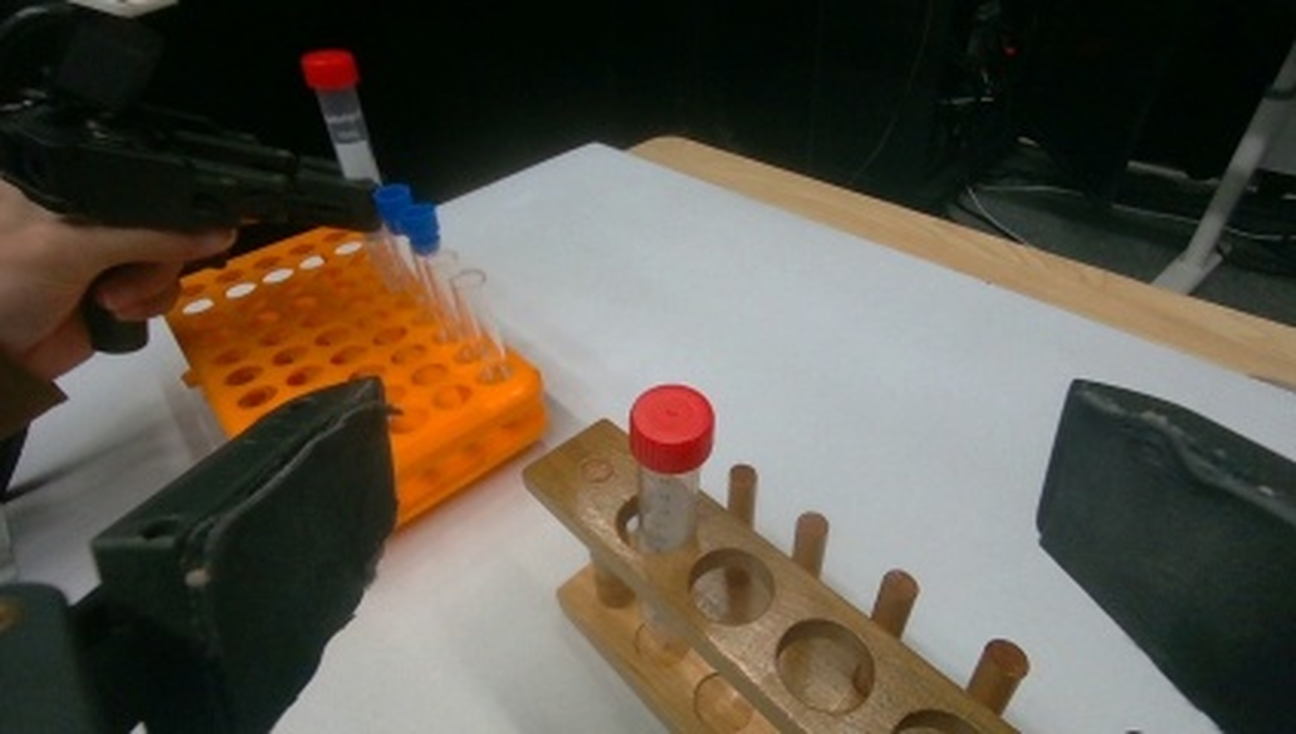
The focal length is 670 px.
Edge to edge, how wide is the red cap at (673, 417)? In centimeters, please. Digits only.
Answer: 1.9
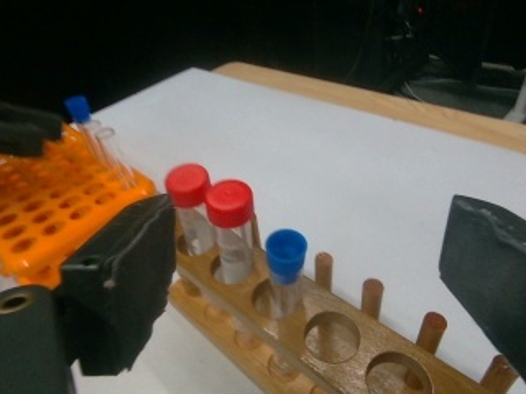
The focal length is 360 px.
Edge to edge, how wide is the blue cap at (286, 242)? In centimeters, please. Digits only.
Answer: 1.4
